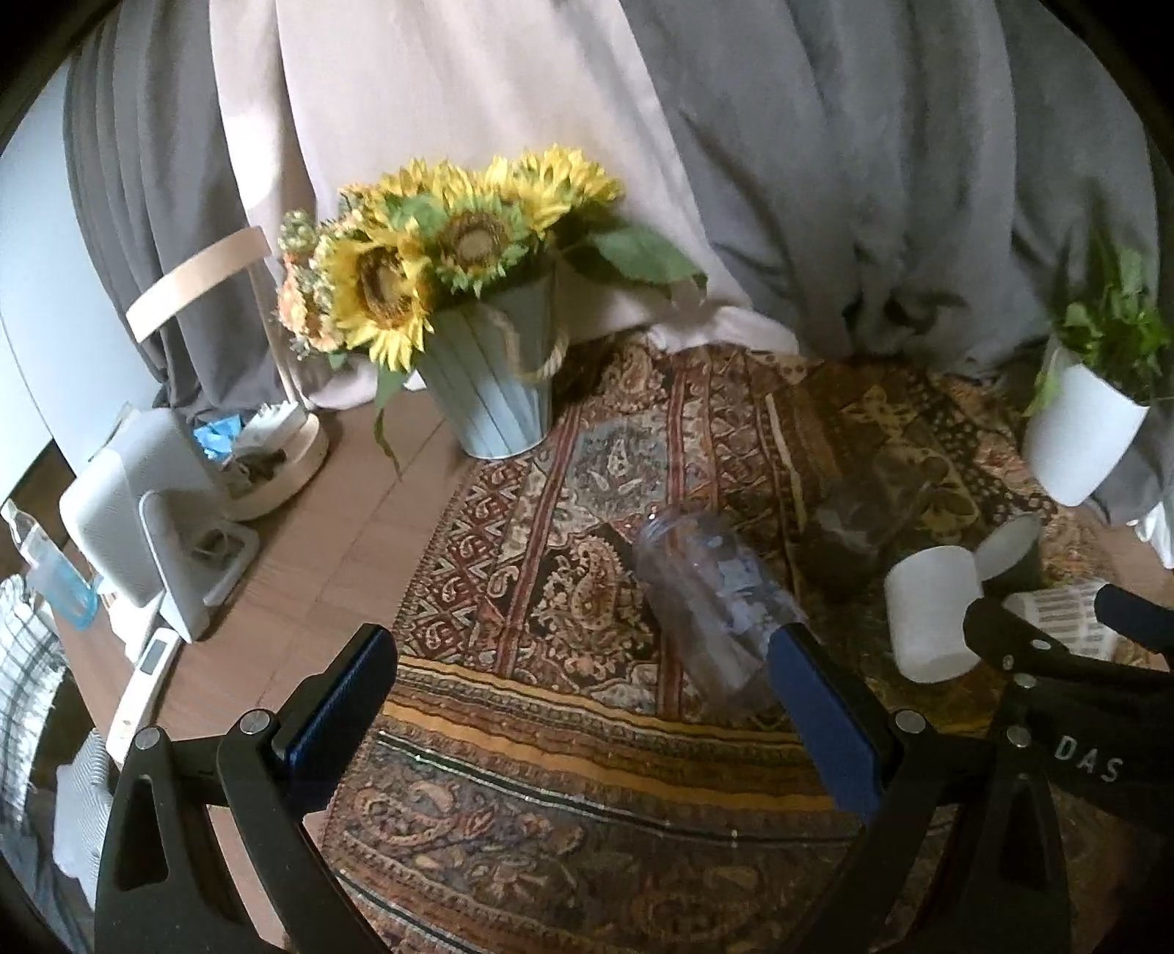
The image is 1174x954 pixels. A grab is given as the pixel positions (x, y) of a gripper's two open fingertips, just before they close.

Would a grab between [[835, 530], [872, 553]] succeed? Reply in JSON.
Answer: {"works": false, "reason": "too_narrow"}

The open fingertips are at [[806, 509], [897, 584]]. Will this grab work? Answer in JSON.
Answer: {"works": true}

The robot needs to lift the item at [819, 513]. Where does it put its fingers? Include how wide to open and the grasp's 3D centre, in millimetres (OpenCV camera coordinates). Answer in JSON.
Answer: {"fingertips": [[808, 514], [899, 570]], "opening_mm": 77, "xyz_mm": [180, 30, 259]}

